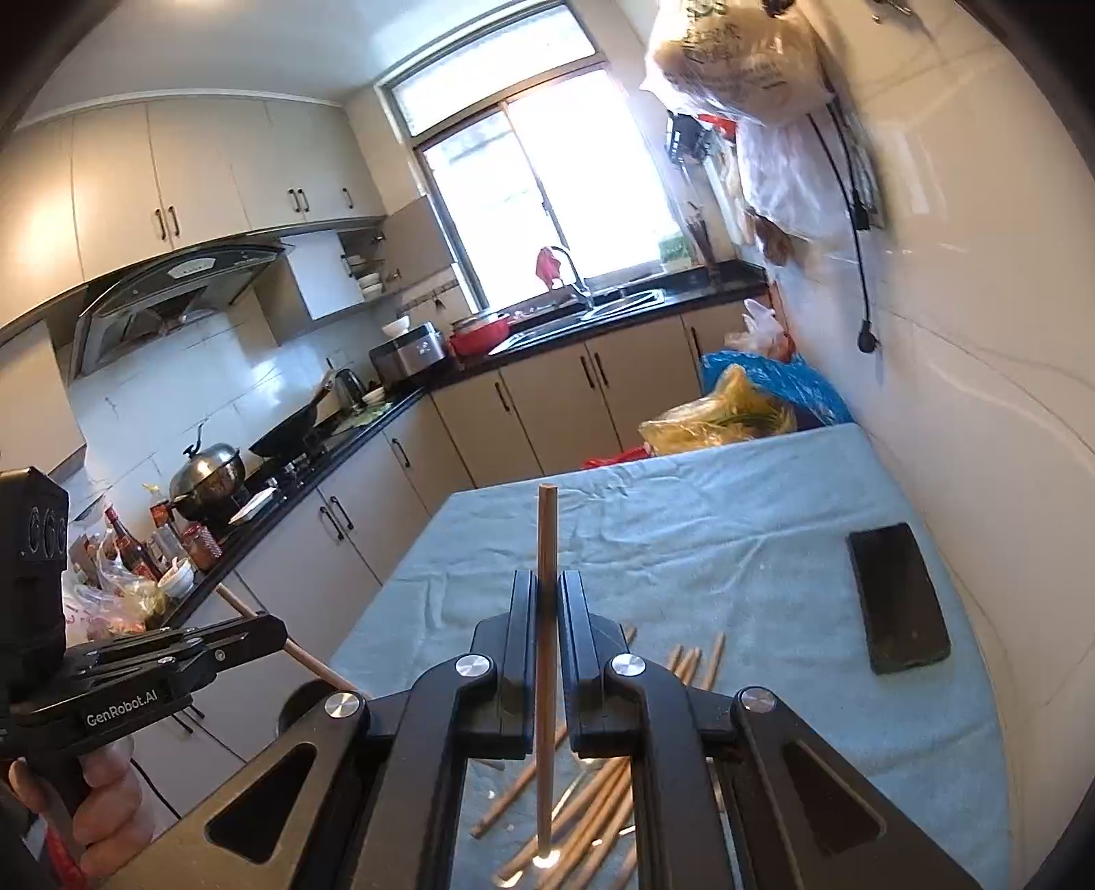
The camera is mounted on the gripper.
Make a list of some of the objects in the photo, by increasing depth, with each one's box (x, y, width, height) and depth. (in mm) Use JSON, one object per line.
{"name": "white plastic bag", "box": [736, 119, 113, 130], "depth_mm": 452}
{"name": "blue plastic bag", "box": [701, 350, 153, 75], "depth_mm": 782}
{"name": "yellow plastic bag", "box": [639, 364, 157, 91], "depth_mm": 860}
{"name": "white plastic bag", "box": [725, 298, 69, 64], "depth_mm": 1059}
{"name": "black wok", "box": [249, 382, 84, 77], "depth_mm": 1318}
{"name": "red cloth", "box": [535, 247, 27, 43], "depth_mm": 1655}
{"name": "silver kettle", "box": [334, 368, 32, 46], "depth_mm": 1834}
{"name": "red pot", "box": [449, 317, 61, 41], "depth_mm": 1865}

